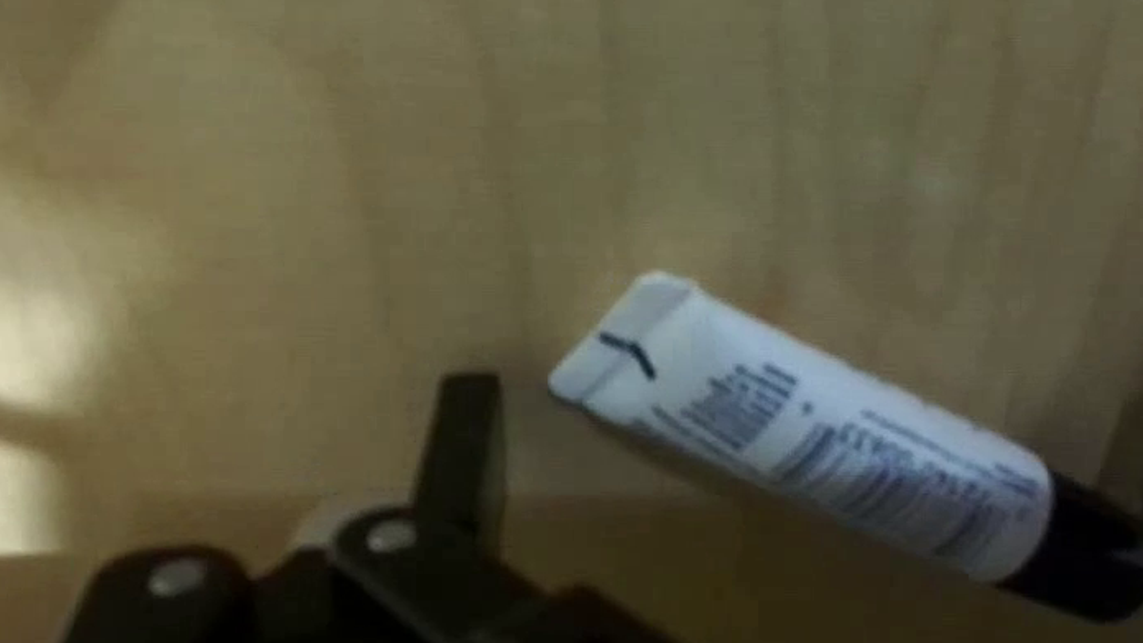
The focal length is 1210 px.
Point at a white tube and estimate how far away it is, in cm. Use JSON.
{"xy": [684, 369], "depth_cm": 14.2}
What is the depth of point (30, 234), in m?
0.146
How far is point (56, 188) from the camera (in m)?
0.143
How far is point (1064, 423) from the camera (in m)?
0.166
